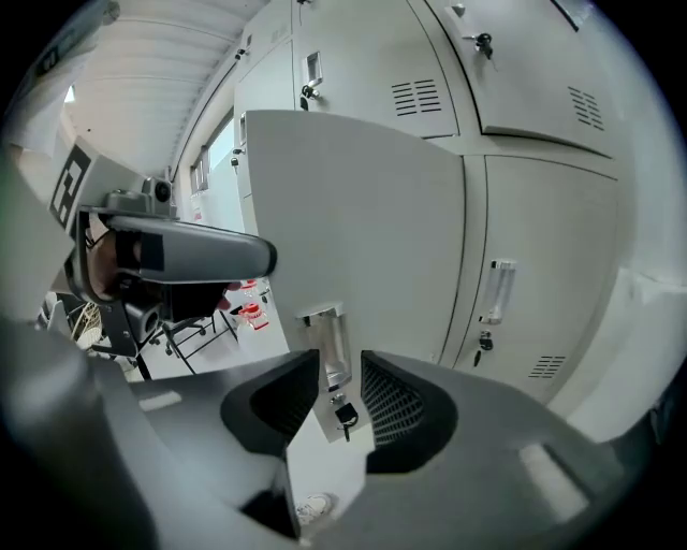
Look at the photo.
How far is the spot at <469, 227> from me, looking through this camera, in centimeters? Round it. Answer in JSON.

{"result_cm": 19}

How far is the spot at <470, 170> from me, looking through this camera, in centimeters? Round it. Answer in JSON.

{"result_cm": 16}

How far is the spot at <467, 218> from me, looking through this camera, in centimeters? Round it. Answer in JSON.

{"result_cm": 18}

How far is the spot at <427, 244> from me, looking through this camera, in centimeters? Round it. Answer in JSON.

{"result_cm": 16}

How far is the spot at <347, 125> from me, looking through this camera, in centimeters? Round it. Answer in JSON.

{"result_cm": 10}

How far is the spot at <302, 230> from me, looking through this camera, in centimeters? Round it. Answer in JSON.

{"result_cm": 11}

